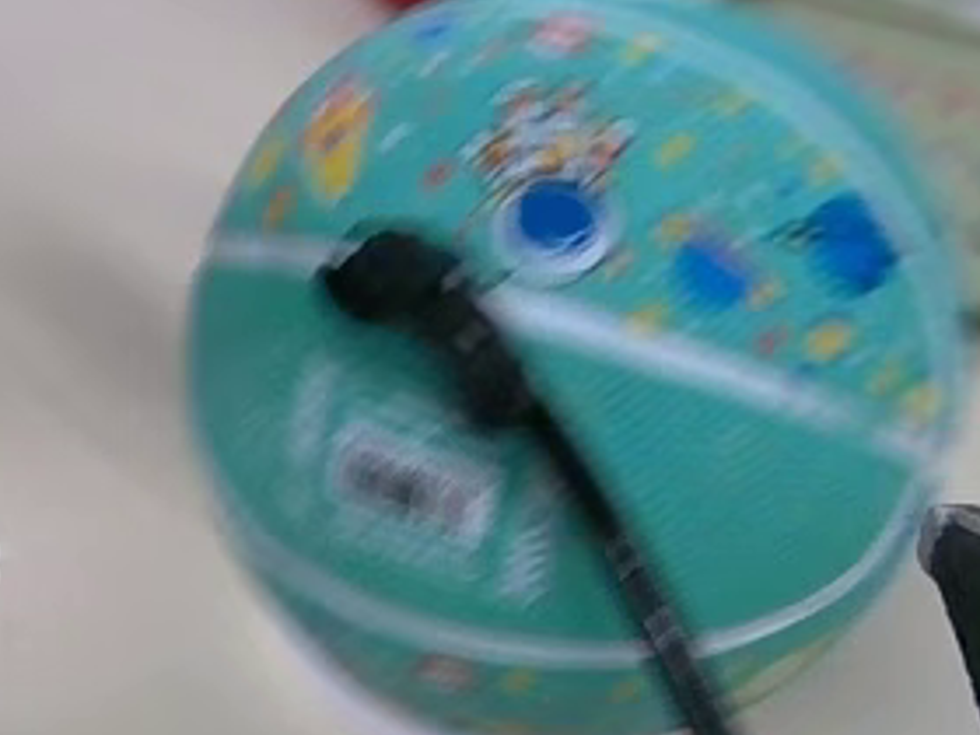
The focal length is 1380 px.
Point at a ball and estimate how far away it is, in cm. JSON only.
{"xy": [701, 236], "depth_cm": 24.3}
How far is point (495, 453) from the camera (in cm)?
24.3
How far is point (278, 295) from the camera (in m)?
0.265
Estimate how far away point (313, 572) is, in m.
0.274
